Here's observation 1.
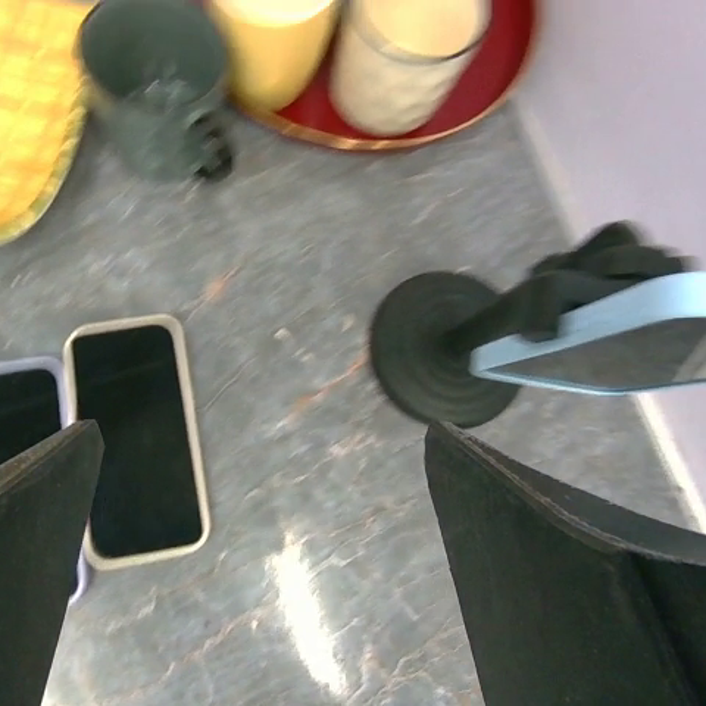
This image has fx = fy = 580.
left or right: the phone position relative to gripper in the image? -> left
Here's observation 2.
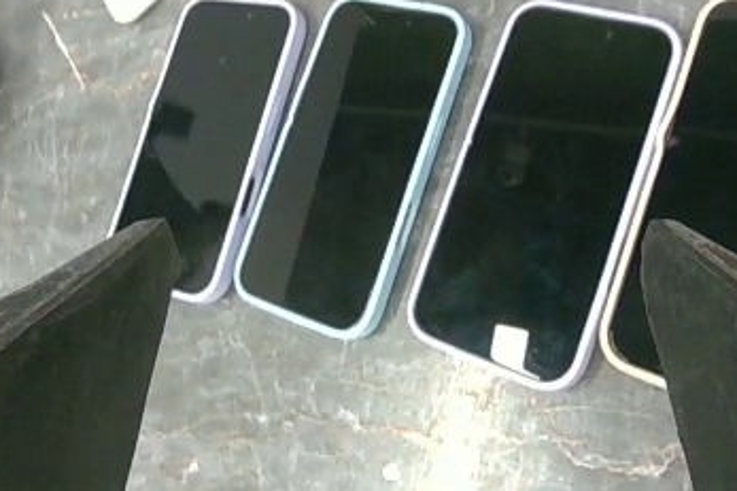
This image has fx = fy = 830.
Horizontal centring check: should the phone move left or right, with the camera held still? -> left
